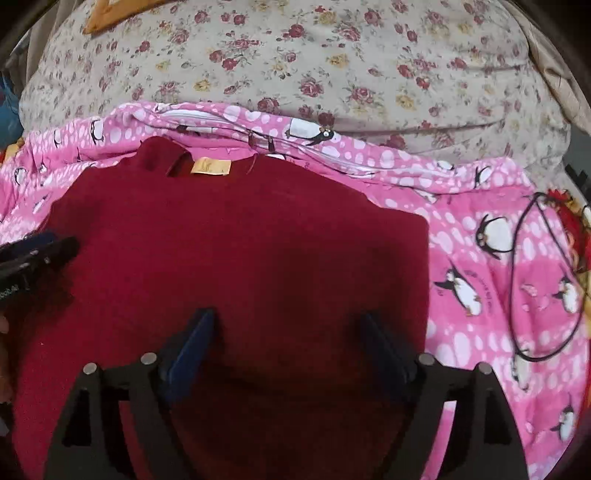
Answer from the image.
(1) Please estimate how far the floral sheet at (296, 62) lies from the spot at pixel (176, 370). Answer in centimeters.
Solution: Roughly 31.6 cm.
(2) I'd like to know the distance between the spot at pixel (262, 275) and the pink blanket at (479, 280). Answer in centimeters.
Solution: Roughly 19.1 cm.
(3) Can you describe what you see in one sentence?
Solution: A dark red garment lies on pink fabric with a penguin print, with black gripper jaws in front of it and a pale floral cloth behind.
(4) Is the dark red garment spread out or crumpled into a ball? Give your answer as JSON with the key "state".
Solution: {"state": "spread out"}
(5) Please determine how far apart the spot at pixel (272, 254) and the spot at pixel (101, 308) are. Answer in centimeters.
Solution: Roughly 12.2 cm.
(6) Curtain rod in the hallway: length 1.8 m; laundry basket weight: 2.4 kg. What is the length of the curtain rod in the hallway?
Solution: 1.8 m
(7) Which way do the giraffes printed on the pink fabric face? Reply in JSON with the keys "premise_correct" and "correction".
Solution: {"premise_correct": false, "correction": "The animals printed on the pink fabric are penguins, not giraffes."}
(8) Which is further off, the pink blanket at (479, 280) or the spot at pixel (176, 370)?
Solution: The pink blanket at (479, 280).
